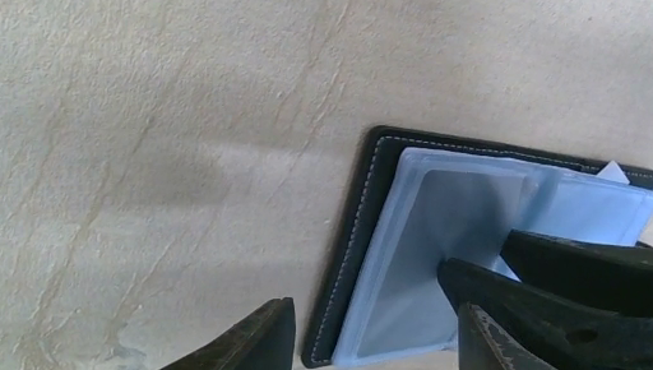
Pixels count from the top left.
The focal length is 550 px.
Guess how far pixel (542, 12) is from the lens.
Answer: About 0.184 metres.
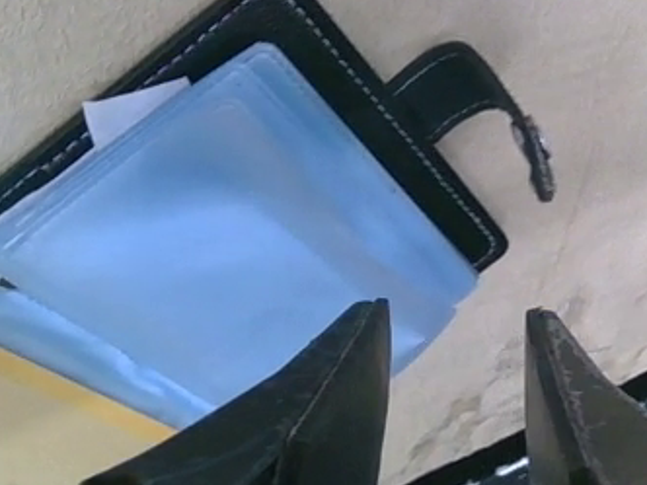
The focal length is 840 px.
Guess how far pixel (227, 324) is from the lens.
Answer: About 0.196 metres.
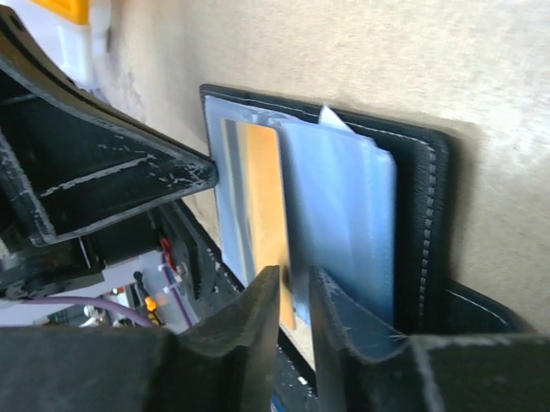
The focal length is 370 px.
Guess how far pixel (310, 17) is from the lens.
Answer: About 0.114 metres.
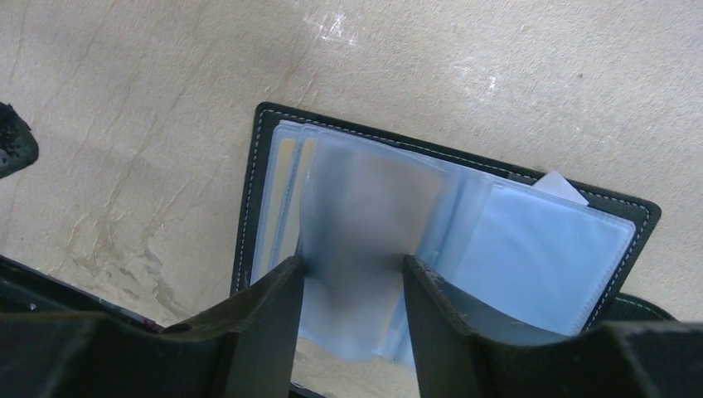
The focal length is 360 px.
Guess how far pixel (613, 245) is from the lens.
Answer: About 0.141 metres.
